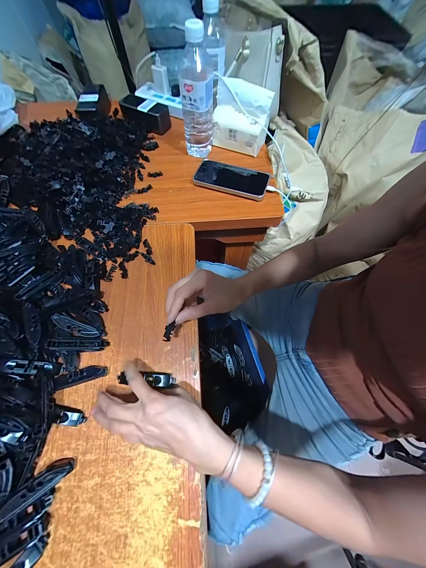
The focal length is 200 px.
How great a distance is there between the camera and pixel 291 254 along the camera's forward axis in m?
0.362

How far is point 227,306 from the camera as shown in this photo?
0.278 meters

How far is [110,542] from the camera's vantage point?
0.236 meters

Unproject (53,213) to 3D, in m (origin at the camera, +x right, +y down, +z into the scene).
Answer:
(-0.325, -0.144, 0.410)

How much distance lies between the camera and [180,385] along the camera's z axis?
303mm

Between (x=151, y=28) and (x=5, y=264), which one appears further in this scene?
(x=151, y=28)

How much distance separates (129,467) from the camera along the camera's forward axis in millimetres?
264

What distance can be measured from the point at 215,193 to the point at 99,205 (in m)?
0.247

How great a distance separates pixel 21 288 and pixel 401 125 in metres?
1.169

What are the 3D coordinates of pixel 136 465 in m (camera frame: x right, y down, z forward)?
(-0.101, 0.239, 0.264)

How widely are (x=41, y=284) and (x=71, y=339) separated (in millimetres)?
109

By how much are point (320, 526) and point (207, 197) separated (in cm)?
53.0

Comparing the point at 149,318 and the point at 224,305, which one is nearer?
the point at 224,305

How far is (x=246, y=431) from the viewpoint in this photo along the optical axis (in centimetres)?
45.9

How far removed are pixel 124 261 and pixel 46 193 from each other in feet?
0.754

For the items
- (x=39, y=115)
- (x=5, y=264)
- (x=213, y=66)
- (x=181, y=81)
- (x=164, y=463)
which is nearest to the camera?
(x=164, y=463)

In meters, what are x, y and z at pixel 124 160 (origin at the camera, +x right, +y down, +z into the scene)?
(-0.213, -0.297, 0.484)

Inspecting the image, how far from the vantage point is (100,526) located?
0.241 m

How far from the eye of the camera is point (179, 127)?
0.581m

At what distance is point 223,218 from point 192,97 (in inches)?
9.43

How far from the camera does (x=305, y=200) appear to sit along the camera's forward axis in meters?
0.616

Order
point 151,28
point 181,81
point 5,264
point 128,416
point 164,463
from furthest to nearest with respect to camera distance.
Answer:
point 151,28 → point 181,81 → point 5,264 → point 164,463 → point 128,416

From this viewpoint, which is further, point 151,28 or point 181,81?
point 151,28
